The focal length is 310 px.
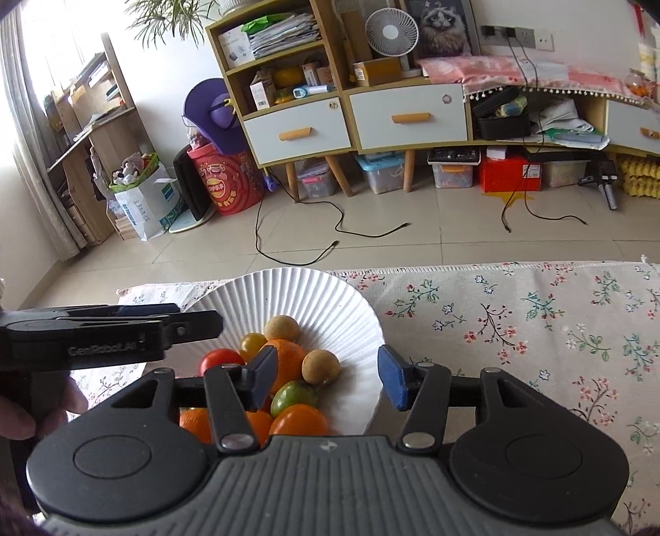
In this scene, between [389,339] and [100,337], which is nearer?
[100,337]

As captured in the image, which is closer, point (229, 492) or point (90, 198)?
point (229, 492)

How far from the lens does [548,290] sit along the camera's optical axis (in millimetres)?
225

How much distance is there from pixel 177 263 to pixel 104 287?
497 millimetres

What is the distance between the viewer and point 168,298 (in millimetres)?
373

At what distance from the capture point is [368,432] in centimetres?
19.0

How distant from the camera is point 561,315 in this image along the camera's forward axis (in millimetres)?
203

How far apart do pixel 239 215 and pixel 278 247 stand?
0.375 m

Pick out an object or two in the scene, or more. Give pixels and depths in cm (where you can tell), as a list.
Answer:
- red tomato (220, 358)
- yellow tomato (252, 342)
- floral tablecloth (516, 322): 21.7 cm
- white fluted paper plate (298, 292): 26.2 cm

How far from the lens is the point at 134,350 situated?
123 millimetres

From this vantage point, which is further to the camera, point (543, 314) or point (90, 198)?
point (90, 198)

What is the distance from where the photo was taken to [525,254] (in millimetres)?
689

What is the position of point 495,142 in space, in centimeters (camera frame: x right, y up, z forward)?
(53.3, 43.6, 79.7)

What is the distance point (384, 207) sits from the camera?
1.013m

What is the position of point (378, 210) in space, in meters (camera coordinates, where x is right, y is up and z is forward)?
(0.174, 0.237, 1.010)

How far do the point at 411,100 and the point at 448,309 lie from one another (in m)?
0.798

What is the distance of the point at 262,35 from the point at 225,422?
1052 mm

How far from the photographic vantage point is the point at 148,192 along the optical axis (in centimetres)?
125.9
